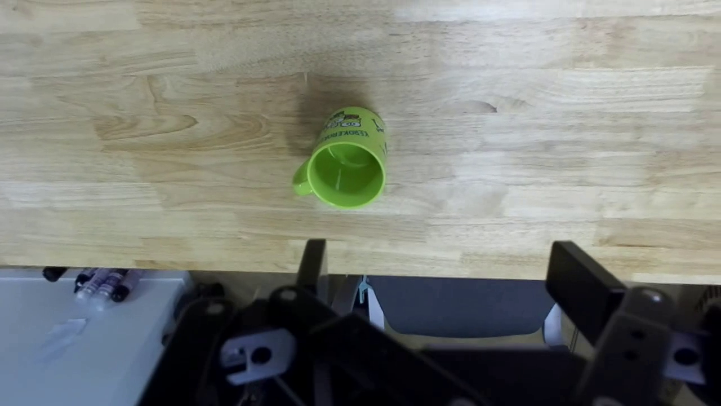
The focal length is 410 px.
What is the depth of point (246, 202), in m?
0.597
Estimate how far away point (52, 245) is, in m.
0.683
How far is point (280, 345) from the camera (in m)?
0.114
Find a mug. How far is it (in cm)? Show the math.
Location: (341, 173)
Opposite edges: (326, 202), (377, 116)
Size in pixels = √((377 - 326)² + (202 - 116)²) = 100 px
Physical size ≈ 12.0 cm
Distance from the camera = focal length · physical size / size in pixels = 410 · 12.0 / 100 = 49.2 cm
